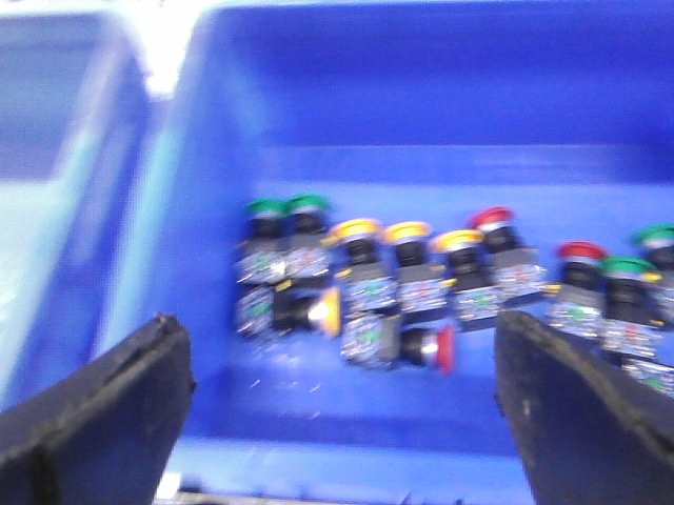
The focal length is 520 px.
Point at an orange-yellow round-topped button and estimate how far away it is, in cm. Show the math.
Location: (411, 228)
Endpoints: (383, 235), (430, 226)
Span in pixels = √((430 − 383)² + (235 − 226)²) = 48 px
Real span ≈ 3.9 cm
Distance = focal length × real span / span in pixels = 520 × 3.9 / 48 = 42.2 cm
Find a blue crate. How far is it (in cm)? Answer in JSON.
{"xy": [434, 113], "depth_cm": 45.7}
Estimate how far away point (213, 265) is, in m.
0.36
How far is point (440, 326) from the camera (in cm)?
40.2
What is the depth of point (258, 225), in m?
0.43
